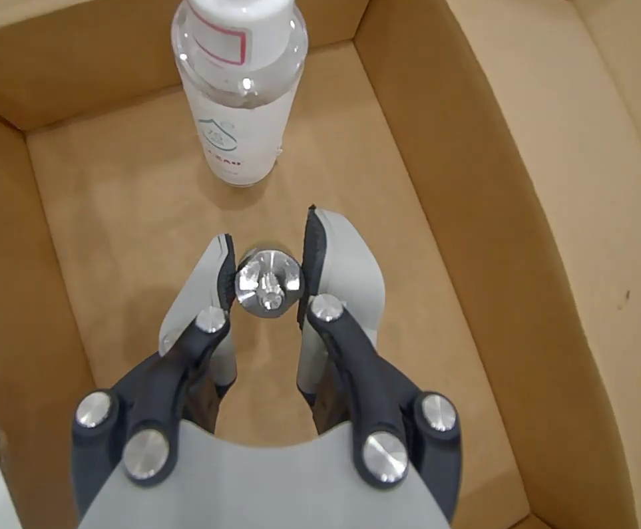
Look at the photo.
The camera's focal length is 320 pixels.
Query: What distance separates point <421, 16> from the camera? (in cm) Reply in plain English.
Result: Along the camera's viewing axis, point <421, 16> is 14.2 cm out.
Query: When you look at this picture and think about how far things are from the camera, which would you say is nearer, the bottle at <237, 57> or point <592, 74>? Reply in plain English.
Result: Of point <592, 74> and the bottle at <237, 57>, the one nearer the lens is the bottle at <237, 57>.
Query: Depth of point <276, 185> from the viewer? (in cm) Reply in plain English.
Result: Point <276, 185> has a depth from the camera of 17.7 cm.
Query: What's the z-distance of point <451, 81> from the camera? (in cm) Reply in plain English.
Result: The camera is separated from point <451, 81> by 14.4 cm.
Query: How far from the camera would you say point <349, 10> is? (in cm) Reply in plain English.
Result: From where the picture was taken, point <349, 10> is about 16.3 cm away.
